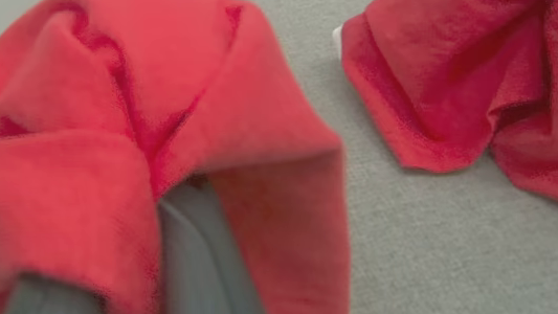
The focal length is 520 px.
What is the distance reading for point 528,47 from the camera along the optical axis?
26.4cm

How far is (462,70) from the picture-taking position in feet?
0.90

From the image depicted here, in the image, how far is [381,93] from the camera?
29.7cm

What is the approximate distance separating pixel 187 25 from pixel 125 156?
24 mm

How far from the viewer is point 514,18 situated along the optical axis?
0.859 ft

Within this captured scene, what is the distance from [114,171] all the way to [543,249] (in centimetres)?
23.6

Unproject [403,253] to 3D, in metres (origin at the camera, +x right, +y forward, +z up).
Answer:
(0.053, 0.257, -0.042)

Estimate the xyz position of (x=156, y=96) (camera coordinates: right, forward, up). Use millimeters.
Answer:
(-17, 70, 8)

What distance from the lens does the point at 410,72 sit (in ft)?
0.92

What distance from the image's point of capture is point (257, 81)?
3.08 inches

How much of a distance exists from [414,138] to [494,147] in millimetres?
35

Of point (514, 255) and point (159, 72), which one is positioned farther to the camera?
point (514, 255)

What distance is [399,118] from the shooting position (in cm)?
29.2

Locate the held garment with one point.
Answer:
(123, 121)

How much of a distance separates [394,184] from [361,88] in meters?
0.06

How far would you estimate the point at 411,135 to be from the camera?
28.8 centimetres
